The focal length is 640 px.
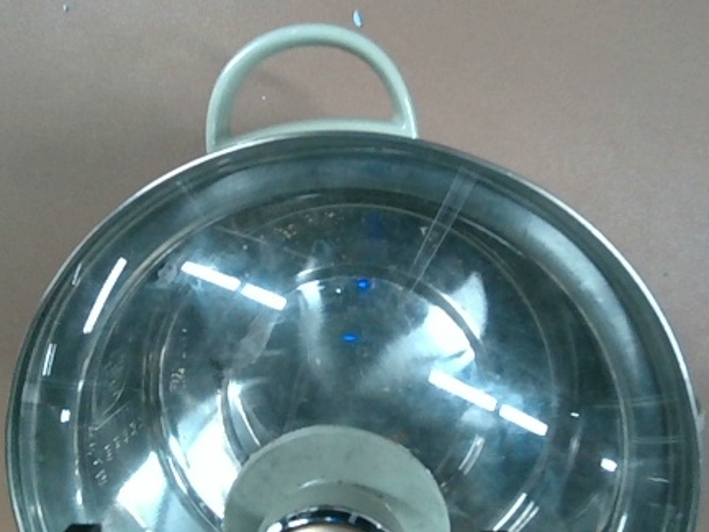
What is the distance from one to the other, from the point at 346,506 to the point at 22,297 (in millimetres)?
274

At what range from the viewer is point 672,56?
32.1 cm

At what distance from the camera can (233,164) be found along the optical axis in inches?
7.88

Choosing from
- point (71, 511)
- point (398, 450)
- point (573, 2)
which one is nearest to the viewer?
point (398, 450)

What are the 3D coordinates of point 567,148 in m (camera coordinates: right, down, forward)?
(0.106, -0.058, 0.327)

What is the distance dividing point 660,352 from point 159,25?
0.913ft

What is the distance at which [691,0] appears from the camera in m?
0.32

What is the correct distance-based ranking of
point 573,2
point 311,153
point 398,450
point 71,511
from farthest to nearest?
point 573,2
point 71,511
point 311,153
point 398,450

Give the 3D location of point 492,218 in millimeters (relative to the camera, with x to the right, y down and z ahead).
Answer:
(45, -15, 211)

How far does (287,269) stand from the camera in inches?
9.29

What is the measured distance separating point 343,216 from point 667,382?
0.393 ft

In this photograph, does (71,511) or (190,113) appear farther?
(190,113)

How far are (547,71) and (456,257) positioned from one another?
14.6cm

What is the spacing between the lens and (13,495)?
216mm

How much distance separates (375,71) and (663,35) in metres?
0.14

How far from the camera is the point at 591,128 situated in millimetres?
326

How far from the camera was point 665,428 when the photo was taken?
20.8cm

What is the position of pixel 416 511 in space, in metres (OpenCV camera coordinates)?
(0.017, 0.069, 0.173)

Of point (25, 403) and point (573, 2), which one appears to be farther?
point (573, 2)

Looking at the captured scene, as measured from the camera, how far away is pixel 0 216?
1.132 feet

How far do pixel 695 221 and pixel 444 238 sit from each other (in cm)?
17.6

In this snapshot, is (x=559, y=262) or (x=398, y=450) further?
(x=559, y=262)

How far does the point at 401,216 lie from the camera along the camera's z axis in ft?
0.72
